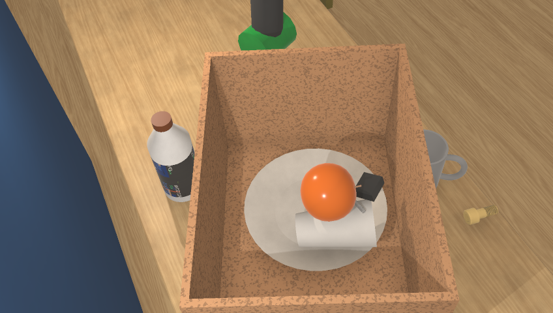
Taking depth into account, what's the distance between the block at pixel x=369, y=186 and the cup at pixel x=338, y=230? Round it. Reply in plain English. Straight-line distance, the block at pixel x=369, y=186 to the cup at pixel x=338, y=230: 8 centimeters.
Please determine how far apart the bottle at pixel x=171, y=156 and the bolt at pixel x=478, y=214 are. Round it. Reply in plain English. The estimated distance from the bolt at pixel x=478, y=214 to the bottle at pixel x=171, y=156 is 49 centimeters.
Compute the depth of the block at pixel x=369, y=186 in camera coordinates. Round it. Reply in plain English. In camera coordinates, the block at pixel x=369, y=186 has a depth of 82 centimeters.
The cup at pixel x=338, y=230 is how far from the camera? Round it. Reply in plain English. The range from the camera to the cup at pixel x=338, y=230 is 81 centimeters.
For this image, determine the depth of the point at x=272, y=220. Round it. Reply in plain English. The point at x=272, y=220 has a depth from the camera of 90 centimeters.
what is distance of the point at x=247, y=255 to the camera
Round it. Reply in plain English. The distance between the lens and the point at x=247, y=255 is 87 centimeters.
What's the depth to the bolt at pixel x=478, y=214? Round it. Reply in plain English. The photo places the bolt at pixel x=478, y=214 at a depth of 88 centimeters.
